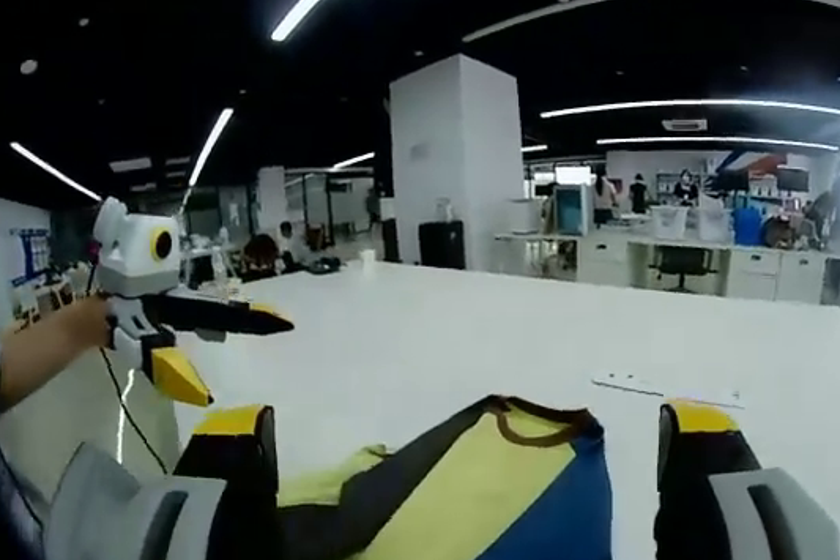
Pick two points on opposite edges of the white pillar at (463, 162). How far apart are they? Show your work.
Actual size ≈ 142.0 cm
Edge pixels: (393, 169), (522, 157)
Size in the image = √((522 - 393)² + (169 - 157)²) = 130 px
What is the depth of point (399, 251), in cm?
368.1
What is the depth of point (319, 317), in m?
0.928
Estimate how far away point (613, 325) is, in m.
0.739
